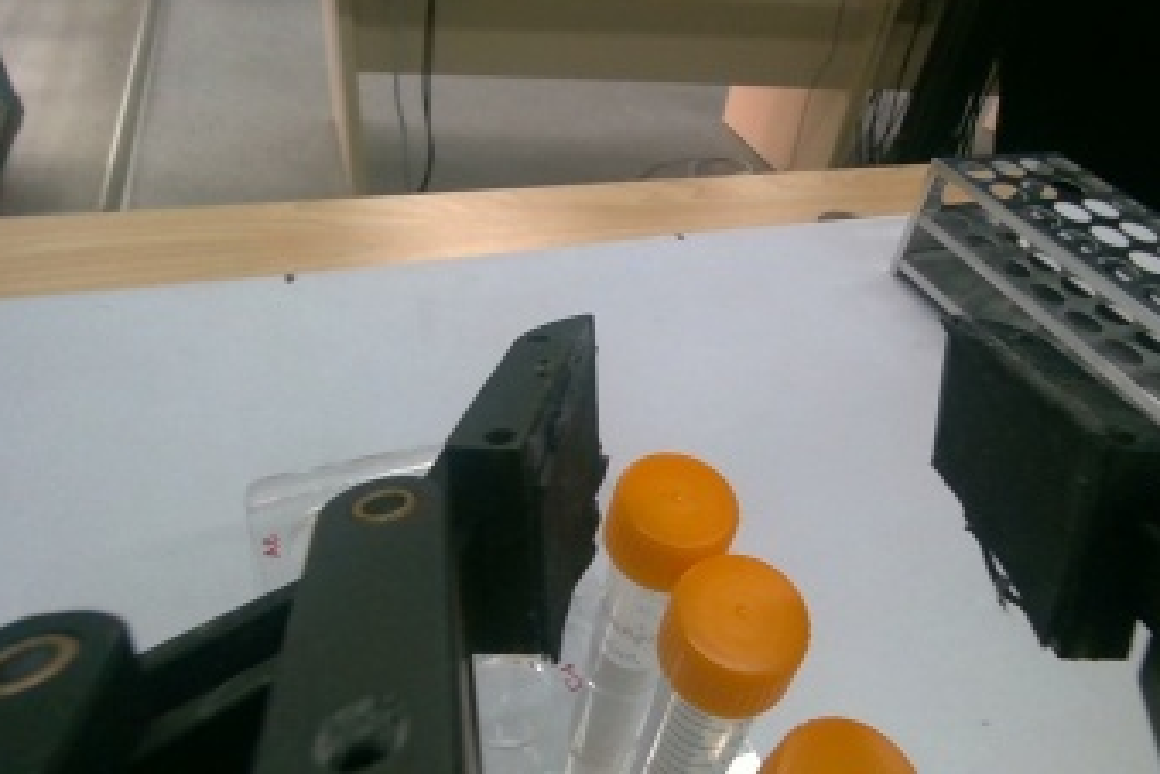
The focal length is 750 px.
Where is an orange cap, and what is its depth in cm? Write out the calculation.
Pixel: (737, 621)
Opposite edges: (709, 709), (758, 563)
Size in pixels = √((758 − 709)² + (709 − 563)²) = 154 px
Actual size ≈ 2.1 cm
Depth = focal length × actual size / size in pixels = 750 × 2.1 / 154 = 10.2 cm
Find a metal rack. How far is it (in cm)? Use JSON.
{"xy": [1035, 251], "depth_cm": 37.0}
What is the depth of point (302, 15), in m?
2.481
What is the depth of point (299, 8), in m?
2.533
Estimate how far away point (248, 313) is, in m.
0.309
